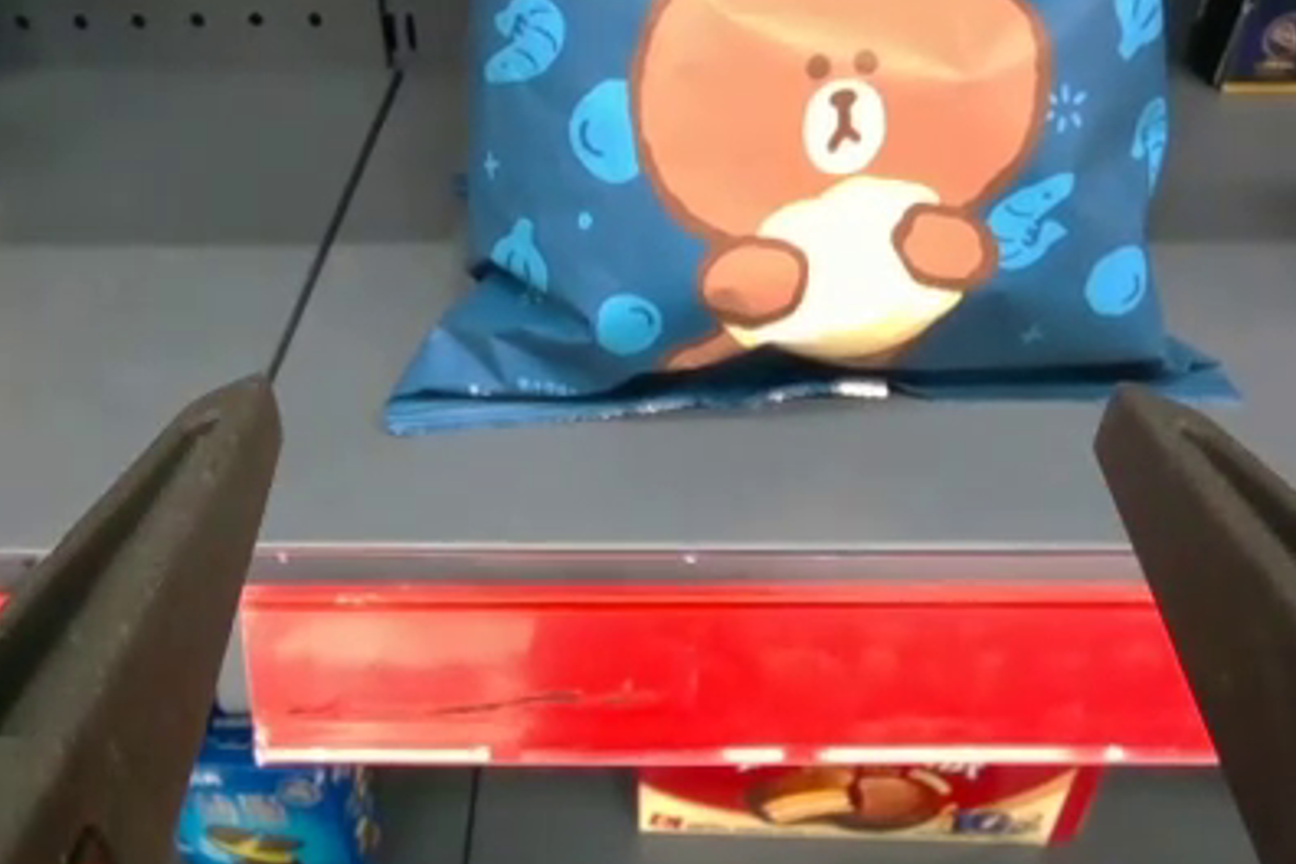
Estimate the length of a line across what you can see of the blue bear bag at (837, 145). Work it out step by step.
Actual size ≈ 15.8 cm
Opposite edges: (472, 145), (1163, 145)
Size in the image = 1163 - 472 = 691 px
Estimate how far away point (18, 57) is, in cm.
43.6
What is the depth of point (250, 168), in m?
0.367
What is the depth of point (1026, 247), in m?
0.237
